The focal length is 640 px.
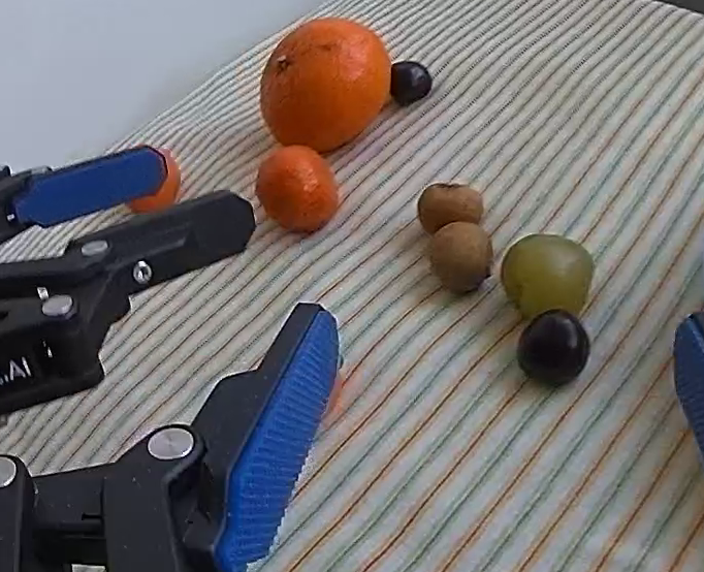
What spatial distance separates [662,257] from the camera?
0.731ft

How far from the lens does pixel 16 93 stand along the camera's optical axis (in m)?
0.356

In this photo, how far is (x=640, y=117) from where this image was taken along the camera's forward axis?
267mm

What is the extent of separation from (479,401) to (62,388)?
0.450 ft

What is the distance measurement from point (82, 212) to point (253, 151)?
148 millimetres

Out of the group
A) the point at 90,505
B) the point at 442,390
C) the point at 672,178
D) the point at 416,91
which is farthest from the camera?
the point at 416,91

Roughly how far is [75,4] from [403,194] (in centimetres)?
24.9

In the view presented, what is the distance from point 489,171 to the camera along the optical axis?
0.929 ft

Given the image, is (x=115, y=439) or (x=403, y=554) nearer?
(x=403, y=554)

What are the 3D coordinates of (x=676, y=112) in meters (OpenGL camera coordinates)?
(0.151, 0.079, -0.261)

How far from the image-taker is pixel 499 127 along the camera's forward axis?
0.982ft

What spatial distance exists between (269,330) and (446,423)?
8.7 centimetres

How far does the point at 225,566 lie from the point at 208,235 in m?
0.111

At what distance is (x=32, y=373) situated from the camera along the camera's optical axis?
0.120 m

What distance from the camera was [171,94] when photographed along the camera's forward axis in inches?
16.72

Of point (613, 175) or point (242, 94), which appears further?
point (242, 94)

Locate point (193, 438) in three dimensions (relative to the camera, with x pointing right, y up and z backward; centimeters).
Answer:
(-2.3, -2.2, -8.5)

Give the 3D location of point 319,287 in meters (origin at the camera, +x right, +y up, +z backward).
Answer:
(-0.014, -0.001, -0.269)

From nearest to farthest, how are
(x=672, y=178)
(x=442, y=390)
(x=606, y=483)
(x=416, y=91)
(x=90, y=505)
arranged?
1. (x=90, y=505)
2. (x=606, y=483)
3. (x=442, y=390)
4. (x=672, y=178)
5. (x=416, y=91)

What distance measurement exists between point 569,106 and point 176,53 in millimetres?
272

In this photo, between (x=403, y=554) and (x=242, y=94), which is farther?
(x=242, y=94)

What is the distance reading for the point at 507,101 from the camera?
0.310 metres

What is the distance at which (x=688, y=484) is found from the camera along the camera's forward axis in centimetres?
16.9
